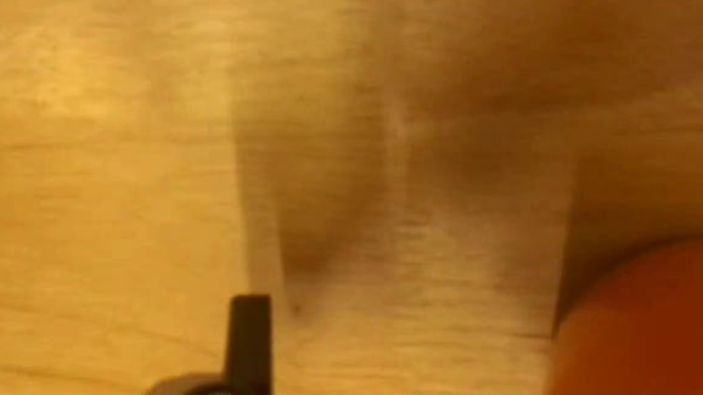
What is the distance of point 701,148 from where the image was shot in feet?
0.548

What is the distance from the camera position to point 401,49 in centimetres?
16.7

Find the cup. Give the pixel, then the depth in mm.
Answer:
[686, 333], 130 mm

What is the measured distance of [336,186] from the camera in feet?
0.593

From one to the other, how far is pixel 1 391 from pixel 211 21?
0.115 m

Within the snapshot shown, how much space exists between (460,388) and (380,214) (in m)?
0.046

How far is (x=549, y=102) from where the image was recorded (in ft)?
0.549

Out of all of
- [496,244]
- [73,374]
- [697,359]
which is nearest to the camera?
[697,359]

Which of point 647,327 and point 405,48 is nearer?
point 647,327

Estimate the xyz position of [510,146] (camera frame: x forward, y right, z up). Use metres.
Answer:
(0.172, 0.029, 0.009)

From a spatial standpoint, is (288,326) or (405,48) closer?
(405,48)

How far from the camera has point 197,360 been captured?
0.675 ft

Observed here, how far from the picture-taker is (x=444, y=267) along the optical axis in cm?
18.5

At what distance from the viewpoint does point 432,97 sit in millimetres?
170

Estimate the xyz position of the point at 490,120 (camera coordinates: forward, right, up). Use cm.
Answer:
(17.0, 2.6, 1.4)

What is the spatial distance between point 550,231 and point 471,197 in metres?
0.017

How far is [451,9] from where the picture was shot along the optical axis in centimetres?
16.2

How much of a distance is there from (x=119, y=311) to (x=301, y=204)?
0.177ft
